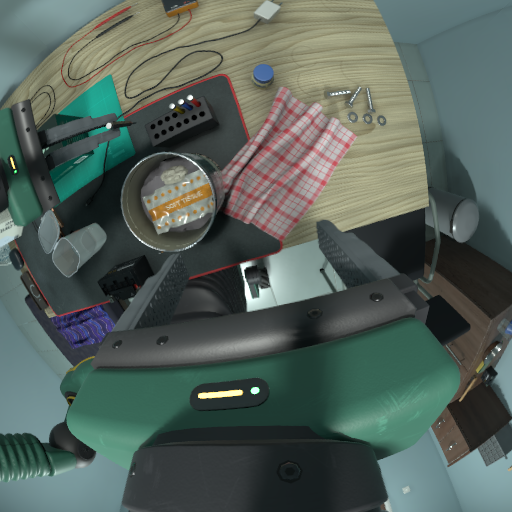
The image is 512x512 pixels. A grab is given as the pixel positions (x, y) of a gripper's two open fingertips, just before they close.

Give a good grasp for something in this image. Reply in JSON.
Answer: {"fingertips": [[335, 85], [339, 101]]}

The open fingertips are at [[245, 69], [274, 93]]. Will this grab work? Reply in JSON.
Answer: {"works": true}

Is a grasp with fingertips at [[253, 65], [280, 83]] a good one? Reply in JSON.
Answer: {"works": true}

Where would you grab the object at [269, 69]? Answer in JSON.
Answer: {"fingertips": [[245, 76], [278, 81]]}

